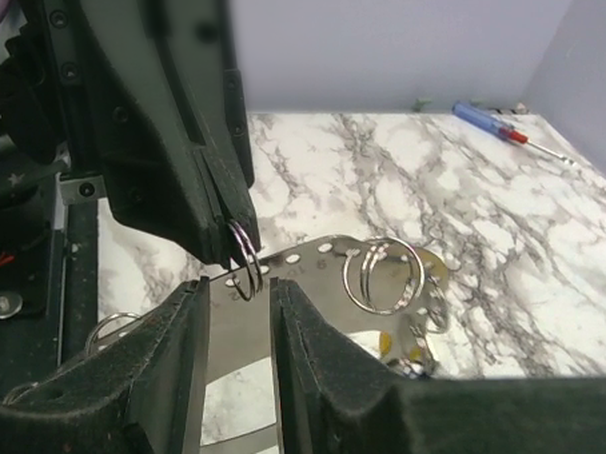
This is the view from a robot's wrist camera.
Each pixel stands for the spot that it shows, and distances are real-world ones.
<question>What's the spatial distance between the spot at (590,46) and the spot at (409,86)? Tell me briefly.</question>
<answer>About 268 millimetres.</answer>
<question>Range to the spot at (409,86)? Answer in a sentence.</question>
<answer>It's about 867 millimetres away.</answer>
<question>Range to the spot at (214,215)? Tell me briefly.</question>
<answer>Looks like 143 millimetres.</answer>
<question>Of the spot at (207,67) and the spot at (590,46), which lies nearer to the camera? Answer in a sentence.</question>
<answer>Pretty sure it's the spot at (207,67).</answer>
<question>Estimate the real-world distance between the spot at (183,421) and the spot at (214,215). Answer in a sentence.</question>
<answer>It's about 54 millimetres.</answer>
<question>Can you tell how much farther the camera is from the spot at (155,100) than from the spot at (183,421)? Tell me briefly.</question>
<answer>41 millimetres farther.</answer>
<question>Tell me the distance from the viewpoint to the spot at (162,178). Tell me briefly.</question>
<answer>Depth: 168 millimetres.</answer>
